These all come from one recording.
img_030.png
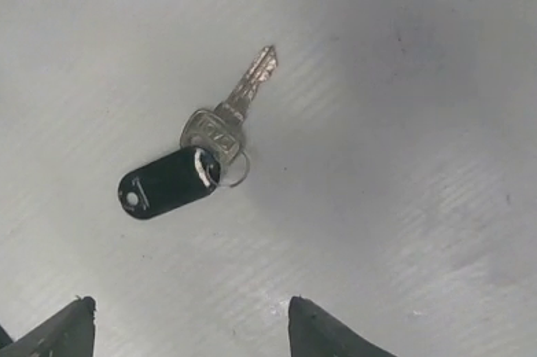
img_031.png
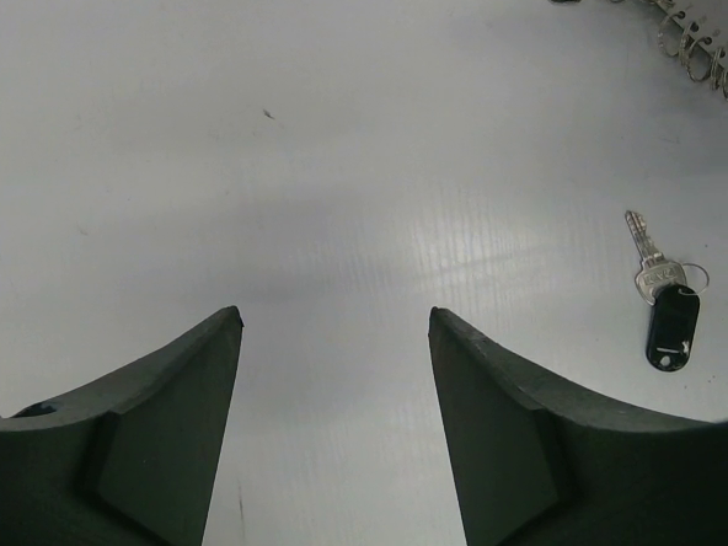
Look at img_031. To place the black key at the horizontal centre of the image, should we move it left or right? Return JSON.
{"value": "left"}

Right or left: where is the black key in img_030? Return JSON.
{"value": "left"}

